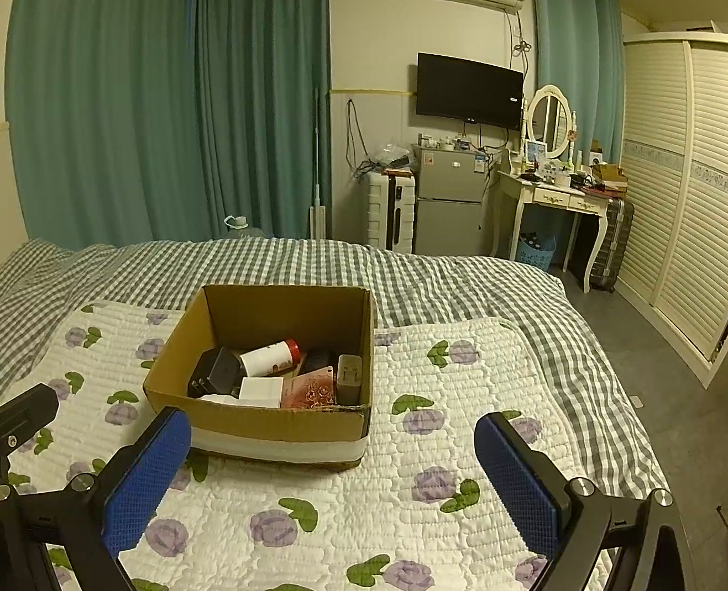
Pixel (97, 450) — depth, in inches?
10.9 inches.
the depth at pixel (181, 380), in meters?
0.342 meters.
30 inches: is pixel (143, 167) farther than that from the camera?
Yes.
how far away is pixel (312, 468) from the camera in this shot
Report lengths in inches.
12.9 inches.
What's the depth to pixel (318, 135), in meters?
2.137 meters.
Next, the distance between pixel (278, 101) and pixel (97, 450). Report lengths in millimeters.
2284 millimeters.
